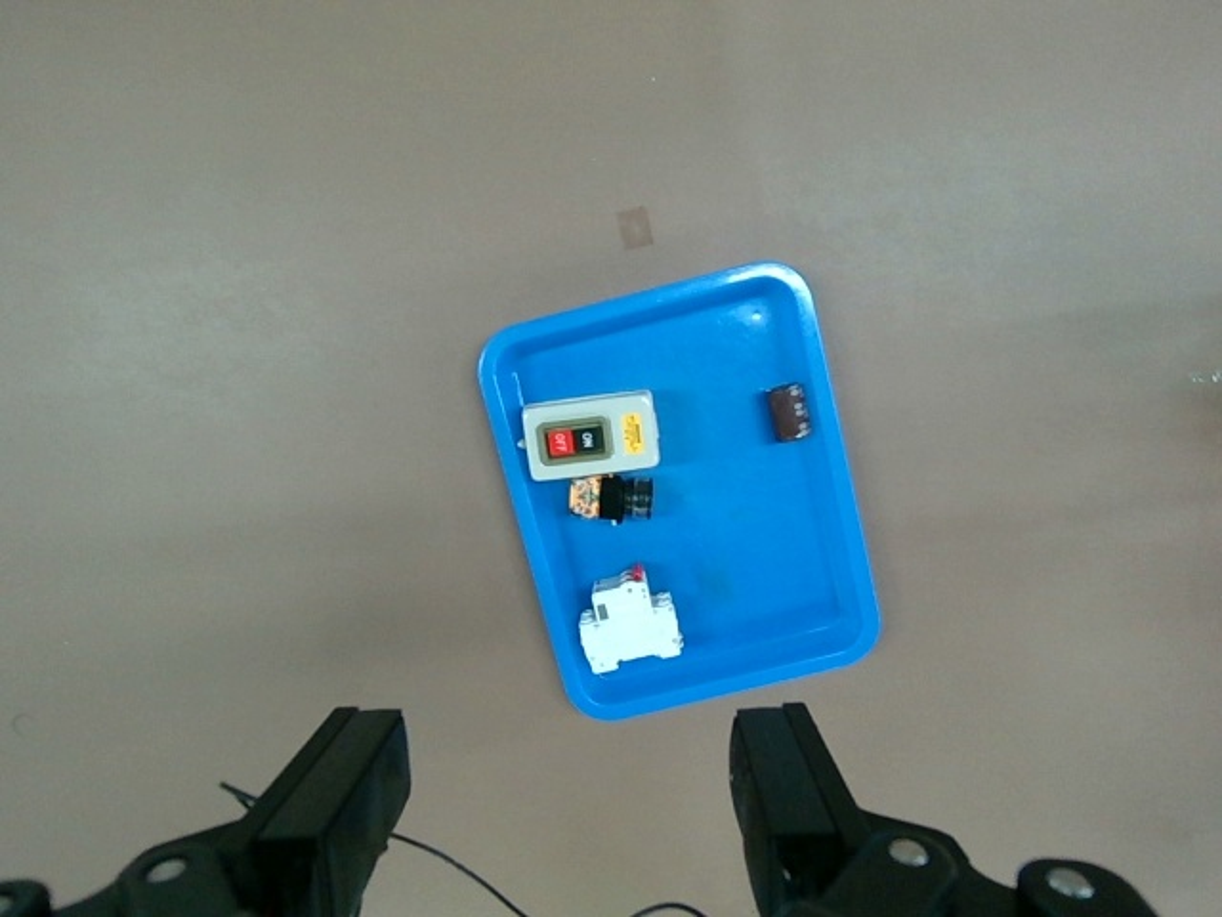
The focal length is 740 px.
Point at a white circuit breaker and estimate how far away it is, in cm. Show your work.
Pixel: (631, 623)
Opposite edges: (579, 631), (675, 607)
Apparent size = √((675 - 579)² + (631 - 607)²) = 99 px
Real size ≈ 8.0 cm
Distance = focal length · real size / apparent size = 740 · 8.0 / 99 = 59.8 cm
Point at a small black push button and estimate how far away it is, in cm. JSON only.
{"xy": [611, 497], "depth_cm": 58.3}
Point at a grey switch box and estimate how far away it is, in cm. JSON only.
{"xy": [594, 432], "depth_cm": 55.5}
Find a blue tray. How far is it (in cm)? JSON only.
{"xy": [673, 488], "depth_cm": 61.5}
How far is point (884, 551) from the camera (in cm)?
62.2
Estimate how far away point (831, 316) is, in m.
0.595
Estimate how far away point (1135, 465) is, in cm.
60.8
